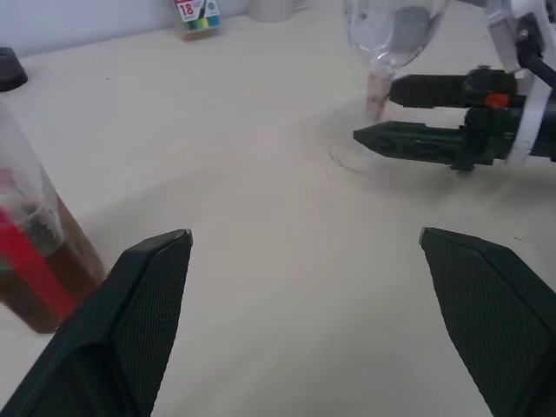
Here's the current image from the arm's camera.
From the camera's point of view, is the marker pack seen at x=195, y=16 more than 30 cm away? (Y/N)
Y
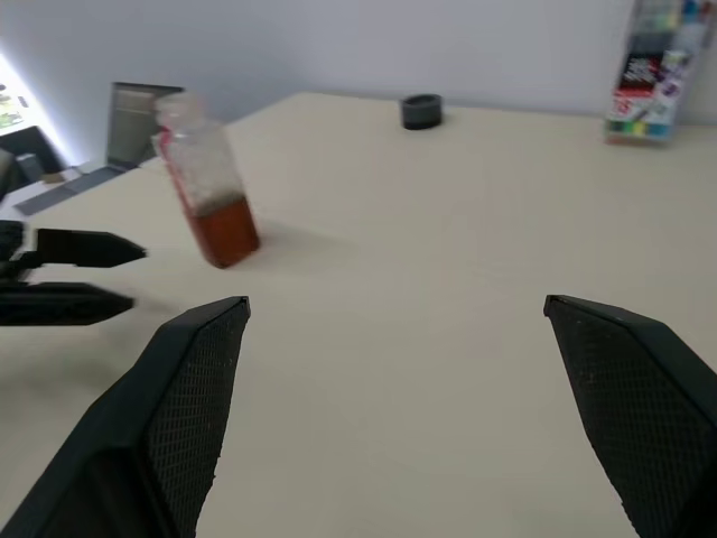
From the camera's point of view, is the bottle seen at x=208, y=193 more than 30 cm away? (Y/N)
Y
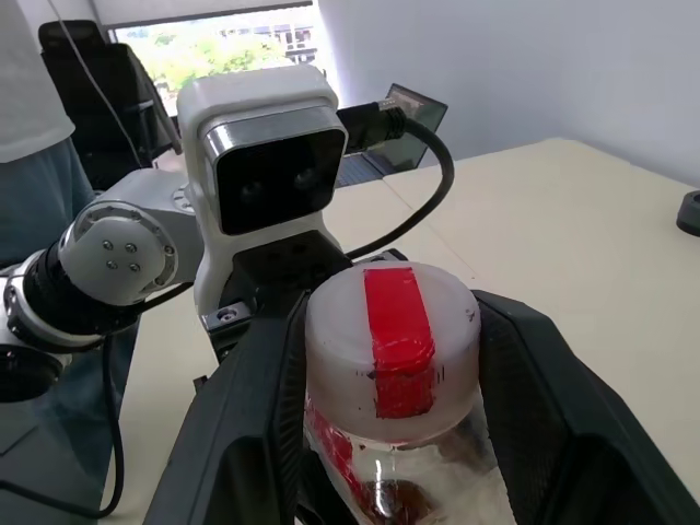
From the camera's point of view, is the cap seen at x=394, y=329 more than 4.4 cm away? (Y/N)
Y
